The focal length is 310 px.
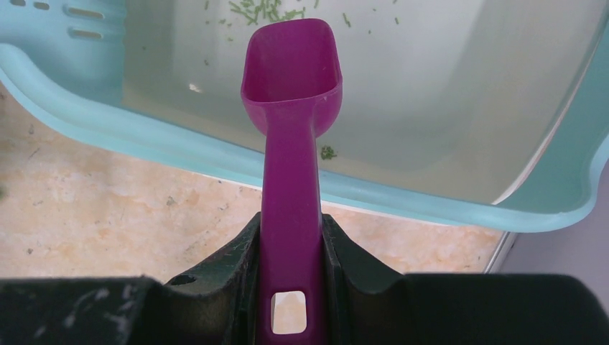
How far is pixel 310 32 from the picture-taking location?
8.06 inches

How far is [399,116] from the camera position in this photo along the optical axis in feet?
1.202

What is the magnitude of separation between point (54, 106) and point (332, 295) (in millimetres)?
227

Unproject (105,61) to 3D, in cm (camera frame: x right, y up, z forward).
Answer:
(-14.1, 8.0, 21.8)

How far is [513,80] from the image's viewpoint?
33.6 cm

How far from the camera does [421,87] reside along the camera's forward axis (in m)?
0.359

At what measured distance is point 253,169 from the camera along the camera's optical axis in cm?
20.6

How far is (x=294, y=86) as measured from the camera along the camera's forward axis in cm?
19.5

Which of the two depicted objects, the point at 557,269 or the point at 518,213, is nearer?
the point at 518,213

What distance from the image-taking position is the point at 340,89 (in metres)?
0.165

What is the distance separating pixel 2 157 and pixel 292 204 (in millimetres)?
376

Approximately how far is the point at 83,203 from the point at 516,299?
0.419m

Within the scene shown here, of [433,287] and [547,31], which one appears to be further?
[547,31]

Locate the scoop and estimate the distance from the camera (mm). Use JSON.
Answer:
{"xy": [291, 86], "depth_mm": 195}

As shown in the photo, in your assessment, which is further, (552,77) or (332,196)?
(552,77)

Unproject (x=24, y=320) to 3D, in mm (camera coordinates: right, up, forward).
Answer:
(-28, -15, 31)

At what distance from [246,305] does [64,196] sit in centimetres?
37.0

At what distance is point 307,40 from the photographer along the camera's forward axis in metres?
0.203
